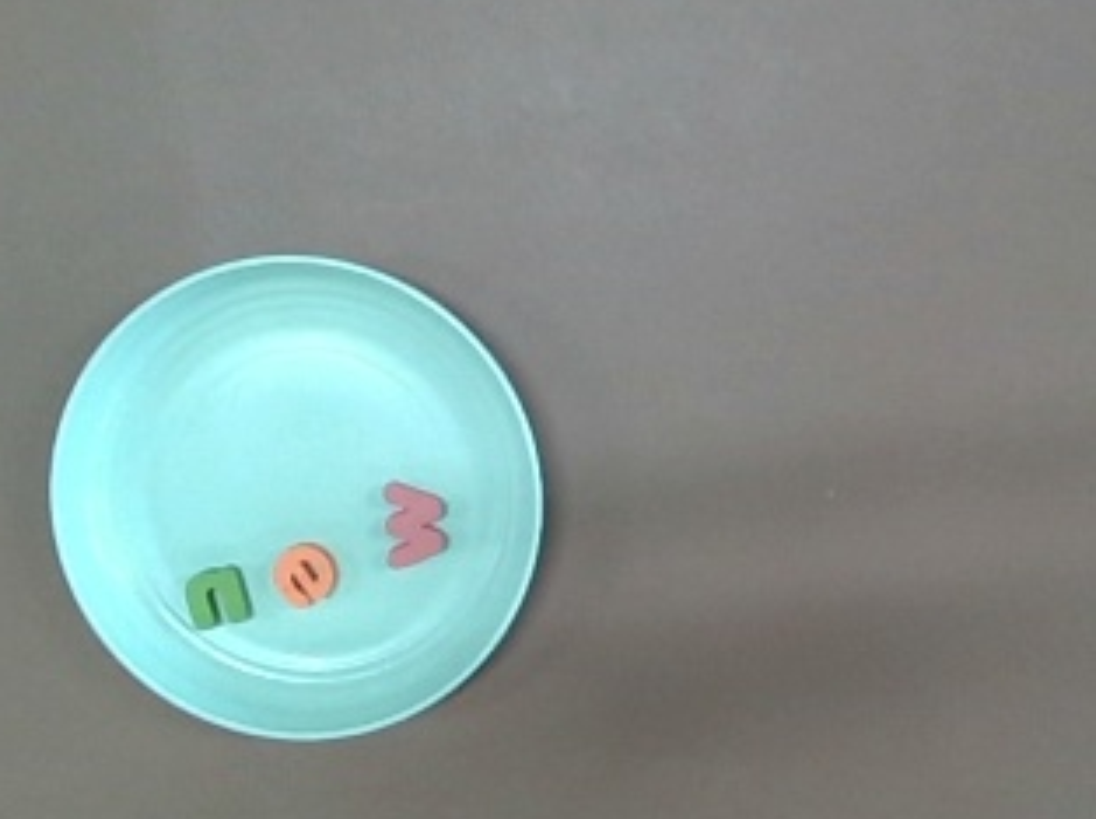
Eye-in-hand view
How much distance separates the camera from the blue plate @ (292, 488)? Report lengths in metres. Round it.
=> 0.57 m.
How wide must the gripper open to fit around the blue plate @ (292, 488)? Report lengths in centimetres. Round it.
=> 20 cm.
